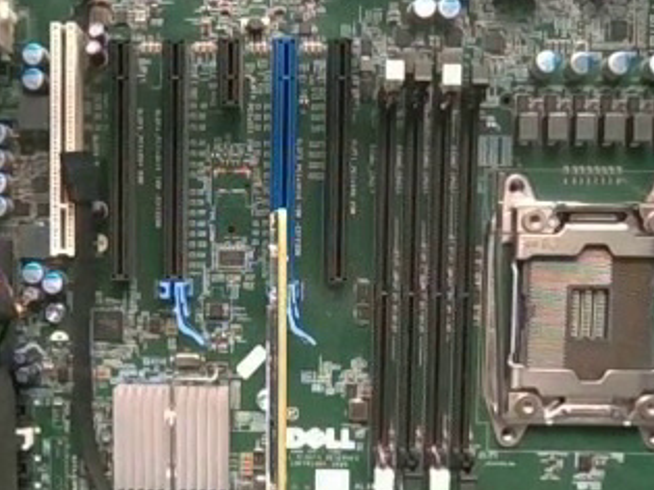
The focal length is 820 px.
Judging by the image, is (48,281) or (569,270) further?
(569,270)

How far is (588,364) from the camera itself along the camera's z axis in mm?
322

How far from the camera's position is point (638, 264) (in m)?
0.324

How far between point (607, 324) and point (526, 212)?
0.053 m

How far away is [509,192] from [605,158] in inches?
1.50

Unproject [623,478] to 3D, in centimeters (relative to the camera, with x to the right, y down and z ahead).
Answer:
(11.5, 9.1, 32.7)

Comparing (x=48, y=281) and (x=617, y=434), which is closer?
(x=48, y=281)

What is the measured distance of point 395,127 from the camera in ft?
1.042

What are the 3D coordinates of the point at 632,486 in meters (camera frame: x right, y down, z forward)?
(0.118, 0.094, 0.328)

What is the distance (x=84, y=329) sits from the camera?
307mm

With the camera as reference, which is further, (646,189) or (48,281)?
(646,189)

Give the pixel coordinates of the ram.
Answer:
[283,393]

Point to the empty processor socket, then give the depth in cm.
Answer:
(592,310), 32.3 cm

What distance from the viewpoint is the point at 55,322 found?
0.308 meters

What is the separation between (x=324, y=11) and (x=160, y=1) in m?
0.063

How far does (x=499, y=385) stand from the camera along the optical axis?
321 millimetres

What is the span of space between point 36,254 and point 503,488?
0.203 m

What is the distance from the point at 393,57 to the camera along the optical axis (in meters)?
0.320

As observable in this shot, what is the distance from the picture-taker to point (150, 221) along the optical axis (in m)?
0.312
